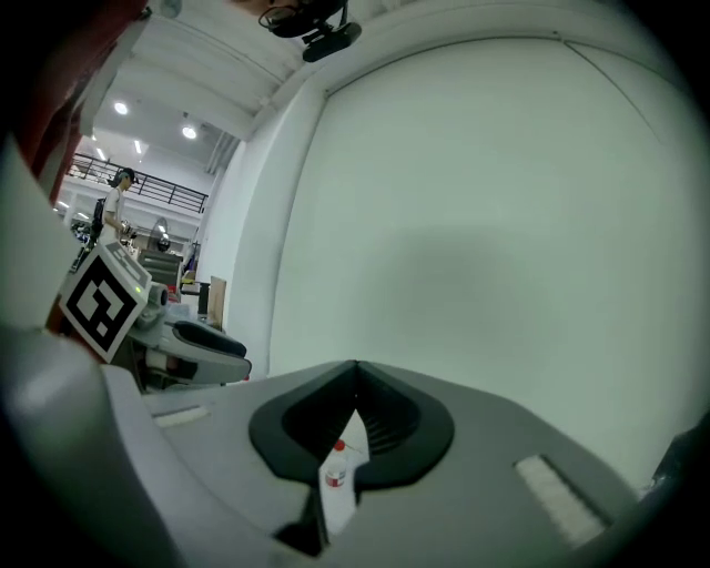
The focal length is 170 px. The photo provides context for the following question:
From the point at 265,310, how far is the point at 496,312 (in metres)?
0.909

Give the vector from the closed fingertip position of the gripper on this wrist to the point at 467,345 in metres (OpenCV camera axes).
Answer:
(0.249, 0.089, 0.210)

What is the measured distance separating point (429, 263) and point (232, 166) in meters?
2.740

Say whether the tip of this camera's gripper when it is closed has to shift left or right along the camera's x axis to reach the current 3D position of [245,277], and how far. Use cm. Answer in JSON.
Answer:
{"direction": "left", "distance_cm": 51.5}

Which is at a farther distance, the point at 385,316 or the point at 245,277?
the point at 245,277

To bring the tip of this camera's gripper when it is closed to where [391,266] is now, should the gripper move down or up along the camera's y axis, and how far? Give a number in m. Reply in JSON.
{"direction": "up", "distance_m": 0.093}

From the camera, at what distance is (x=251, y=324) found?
28.48 inches

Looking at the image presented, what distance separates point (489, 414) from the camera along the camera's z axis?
45 millimetres

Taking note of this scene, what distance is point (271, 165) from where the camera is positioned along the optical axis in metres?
0.725

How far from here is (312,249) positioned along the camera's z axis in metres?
0.669

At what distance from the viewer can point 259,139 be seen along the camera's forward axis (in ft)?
3.429

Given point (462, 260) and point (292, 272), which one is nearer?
point (462, 260)

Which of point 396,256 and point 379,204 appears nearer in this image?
point 396,256

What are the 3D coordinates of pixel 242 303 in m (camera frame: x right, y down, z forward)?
(-0.538, 0.104, 0.689)

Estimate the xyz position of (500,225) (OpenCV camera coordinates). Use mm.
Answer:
(327, -127, 303)

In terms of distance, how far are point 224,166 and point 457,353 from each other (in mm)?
7411

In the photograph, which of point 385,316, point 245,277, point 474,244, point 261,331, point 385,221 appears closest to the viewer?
point 474,244

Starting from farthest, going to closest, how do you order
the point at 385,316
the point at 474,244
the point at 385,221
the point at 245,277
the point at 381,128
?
the point at 245,277 > the point at 381,128 > the point at 385,221 > the point at 385,316 > the point at 474,244

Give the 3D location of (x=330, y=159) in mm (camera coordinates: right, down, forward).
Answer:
(-135, -598, 707)

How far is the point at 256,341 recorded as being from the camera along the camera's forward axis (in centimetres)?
74.5

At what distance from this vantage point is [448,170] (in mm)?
384

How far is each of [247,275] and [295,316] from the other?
310mm

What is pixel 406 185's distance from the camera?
456mm

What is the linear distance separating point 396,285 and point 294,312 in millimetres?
465

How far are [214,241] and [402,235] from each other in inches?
63.46

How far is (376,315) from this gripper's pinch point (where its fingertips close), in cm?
35.9

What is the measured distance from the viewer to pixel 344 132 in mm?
685
